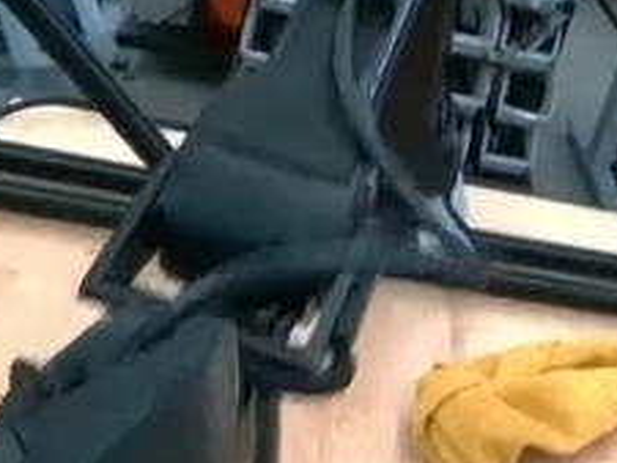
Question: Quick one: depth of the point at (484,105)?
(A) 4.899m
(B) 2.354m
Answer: (B)

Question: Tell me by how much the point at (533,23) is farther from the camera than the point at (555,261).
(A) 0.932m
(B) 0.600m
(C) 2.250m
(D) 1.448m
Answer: (D)

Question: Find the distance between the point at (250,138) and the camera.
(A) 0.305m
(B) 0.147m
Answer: (A)

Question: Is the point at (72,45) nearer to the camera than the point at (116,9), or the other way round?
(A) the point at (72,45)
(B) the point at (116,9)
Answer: (A)

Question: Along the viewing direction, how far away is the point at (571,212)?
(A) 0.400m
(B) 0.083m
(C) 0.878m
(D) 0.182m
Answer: (C)

